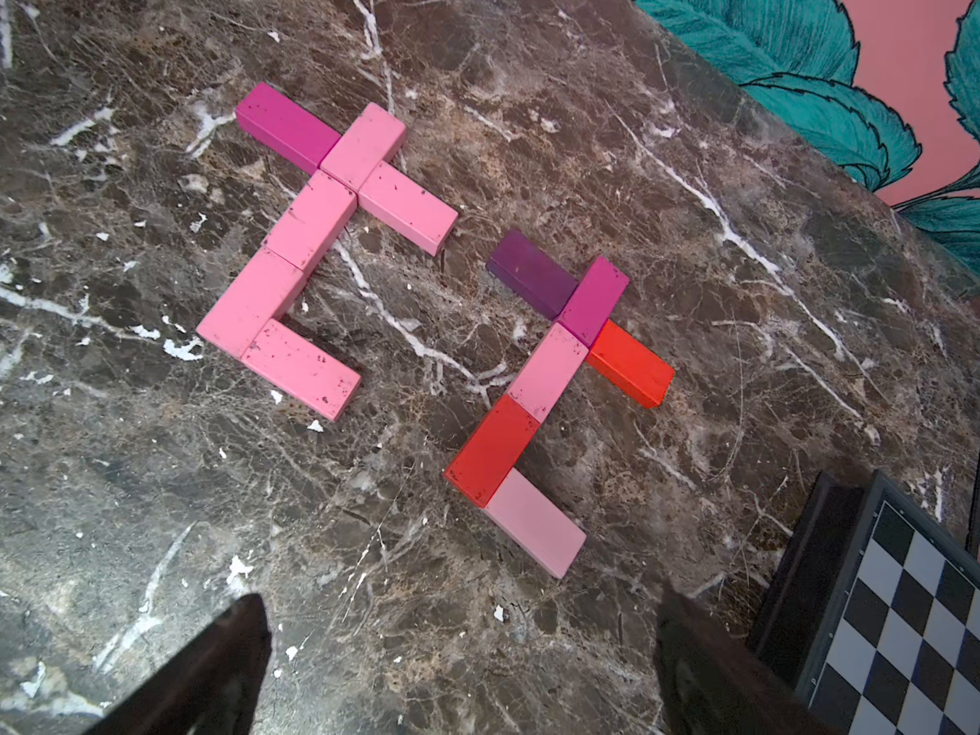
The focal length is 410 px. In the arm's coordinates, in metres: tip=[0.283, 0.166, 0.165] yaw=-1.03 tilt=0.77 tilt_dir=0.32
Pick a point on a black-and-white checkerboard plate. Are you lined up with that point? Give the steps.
Black-and-white checkerboard plate: pixel (920, 636)
Where the gripper would land if lowered vertically: (405, 548)
Error right in the picture ≈ 0.328 m
Error up in the picture ≈ -0.050 m
Picture right, in the arm's axes = (cos(yaw), sin(yaw)) = (cos(-1.03), sin(-1.03)) = (0.515, -0.857)
Picture up, in the arm's axes = (-sin(yaw), cos(yaw)) = (0.857, 0.515)
Move = error right · picture right + error up · picture up = 0.328 · (0.515, -0.857) + (-0.050) · (0.857, 0.515) = (0.126, -0.307) m
Goal = tip + move = (0.283, 0.166) + (0.126, -0.307) = (0.409, -0.141) m
Length of the move = √(0.126² + (-0.307)²) = 0.332 m
Lined up (within 0.02 m)? 0.332 ≥ 0.02, so no
